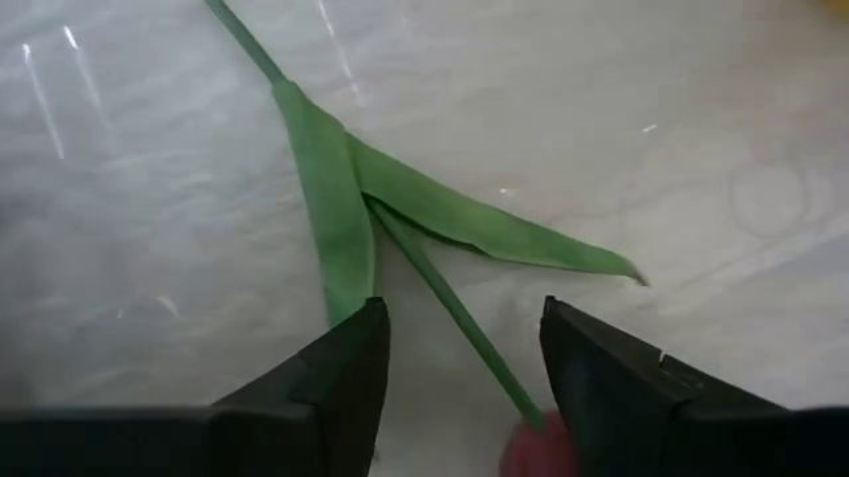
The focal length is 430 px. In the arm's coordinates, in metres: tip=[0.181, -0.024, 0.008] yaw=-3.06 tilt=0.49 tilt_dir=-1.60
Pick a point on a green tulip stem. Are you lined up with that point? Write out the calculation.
Green tulip stem: at (455, 310)
Where the gripper would land: (459, 315)
Offset right in the picture ~ -0.001 m
Offset up in the picture ~ 0.002 m
Picture right, in the arm's axes = (cos(yaw), sin(yaw)) = (cos(-3.06), sin(-3.06)) = (-0.997, -0.082)
Picture up, in the arm's axes = (-sin(yaw), cos(yaw)) = (0.082, -0.997)
Move = offset right * picture right + offset up * picture up = -0.001 * (-0.997, -0.082) + 0.002 * (0.082, -0.997) = (0.001, -0.002) m
New position = tip + move = (0.181, -0.024) + (0.001, -0.002) = (0.182, -0.026) m
Distance to move = sqrt(0.001**2 + (-0.002)**2) = 0.002 m
Lined up (within 0.02 m)? 0.002 < 0.02, so yes
